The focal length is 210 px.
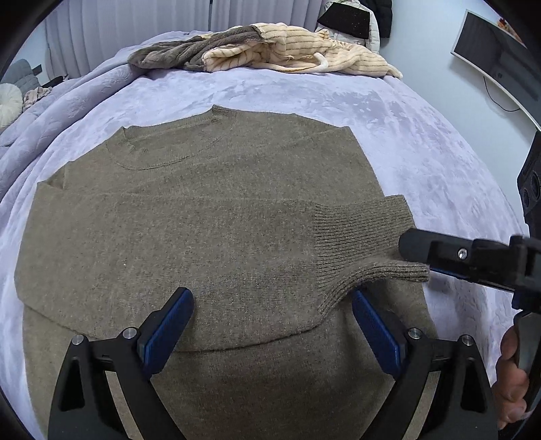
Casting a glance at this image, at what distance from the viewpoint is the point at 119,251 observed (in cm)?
13.9

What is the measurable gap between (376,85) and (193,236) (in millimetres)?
593

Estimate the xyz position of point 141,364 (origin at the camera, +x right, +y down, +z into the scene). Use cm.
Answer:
(-4.7, 4.8, 5.2)

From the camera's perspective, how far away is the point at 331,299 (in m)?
0.131

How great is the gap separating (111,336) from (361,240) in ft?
0.672

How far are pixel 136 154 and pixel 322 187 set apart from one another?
0.705ft

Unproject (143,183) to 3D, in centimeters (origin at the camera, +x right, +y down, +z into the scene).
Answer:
(-12.9, -4.8, 17.7)

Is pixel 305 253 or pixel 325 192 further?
pixel 325 192

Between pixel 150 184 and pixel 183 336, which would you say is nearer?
pixel 183 336

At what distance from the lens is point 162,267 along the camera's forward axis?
5.30 inches

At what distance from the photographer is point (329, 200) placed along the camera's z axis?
0.184m

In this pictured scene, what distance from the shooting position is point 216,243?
0.150 metres

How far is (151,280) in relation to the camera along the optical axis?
0.128 metres

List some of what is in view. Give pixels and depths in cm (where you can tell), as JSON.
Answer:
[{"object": "ribbed cuff", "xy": [369, 244], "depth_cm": 15.0}, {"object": "sweater", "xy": [203, 220], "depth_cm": 16.3}, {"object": "dark monitor", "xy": [497, 58]}, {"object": "bed", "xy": [423, 142], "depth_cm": 28.1}]

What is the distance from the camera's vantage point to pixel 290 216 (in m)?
0.168

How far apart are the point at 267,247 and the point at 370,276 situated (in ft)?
0.244

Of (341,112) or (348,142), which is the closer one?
(348,142)

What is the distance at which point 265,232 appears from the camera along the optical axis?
15.9 cm
